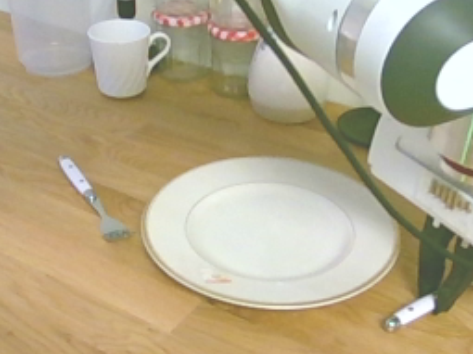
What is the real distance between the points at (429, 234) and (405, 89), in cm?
23.0
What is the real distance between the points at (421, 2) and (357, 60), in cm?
4.9
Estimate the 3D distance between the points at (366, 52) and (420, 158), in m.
0.189
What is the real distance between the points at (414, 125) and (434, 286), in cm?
24.5
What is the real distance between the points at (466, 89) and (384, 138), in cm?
19.3
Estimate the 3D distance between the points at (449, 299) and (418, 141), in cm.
14.0
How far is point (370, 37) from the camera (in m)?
0.414
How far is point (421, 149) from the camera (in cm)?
57.8
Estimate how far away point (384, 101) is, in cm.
42.2
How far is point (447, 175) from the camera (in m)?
0.563
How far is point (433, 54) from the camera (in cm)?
39.5
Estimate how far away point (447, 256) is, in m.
0.622
